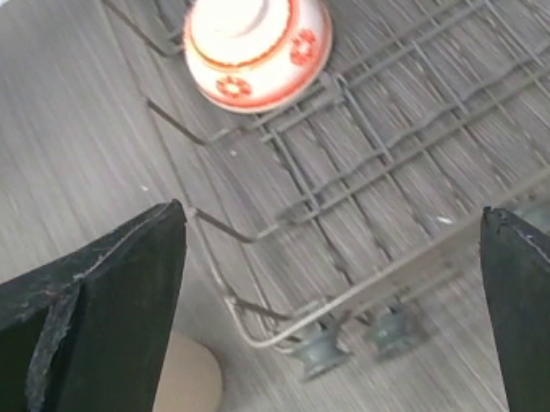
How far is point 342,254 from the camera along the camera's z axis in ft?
1.352

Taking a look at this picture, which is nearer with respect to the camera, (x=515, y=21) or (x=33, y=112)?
(x=515, y=21)

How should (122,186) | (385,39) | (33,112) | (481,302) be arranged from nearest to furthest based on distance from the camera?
1. (481,302)
2. (385,39)
3. (122,186)
4. (33,112)

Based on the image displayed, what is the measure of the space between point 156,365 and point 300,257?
0.945 feet

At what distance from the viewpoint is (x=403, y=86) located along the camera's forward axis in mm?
431

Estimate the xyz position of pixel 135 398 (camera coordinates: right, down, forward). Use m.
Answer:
(-0.025, 0.035, 0.123)

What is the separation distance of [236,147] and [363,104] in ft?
0.319

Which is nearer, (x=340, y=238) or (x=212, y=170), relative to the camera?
(x=340, y=238)

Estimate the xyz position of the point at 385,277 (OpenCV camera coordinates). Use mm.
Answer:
(54, 34, 307)

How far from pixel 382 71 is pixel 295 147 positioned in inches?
3.24

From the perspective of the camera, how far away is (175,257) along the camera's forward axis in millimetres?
147

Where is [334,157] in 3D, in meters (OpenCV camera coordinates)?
(0.041, -0.034, 0.434)

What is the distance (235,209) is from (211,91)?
86 mm

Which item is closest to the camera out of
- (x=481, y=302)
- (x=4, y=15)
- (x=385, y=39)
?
(x=481, y=302)

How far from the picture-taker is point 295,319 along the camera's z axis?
1.346 feet

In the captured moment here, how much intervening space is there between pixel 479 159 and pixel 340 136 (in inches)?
3.82

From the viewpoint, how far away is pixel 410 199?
405mm

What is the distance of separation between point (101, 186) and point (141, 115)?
0.206ft

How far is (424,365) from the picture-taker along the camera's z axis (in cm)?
37.3

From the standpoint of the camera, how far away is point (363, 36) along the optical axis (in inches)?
17.89

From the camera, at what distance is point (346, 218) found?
0.418 m

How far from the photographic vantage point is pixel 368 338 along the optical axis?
1.165ft

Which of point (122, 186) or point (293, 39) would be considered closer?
point (293, 39)
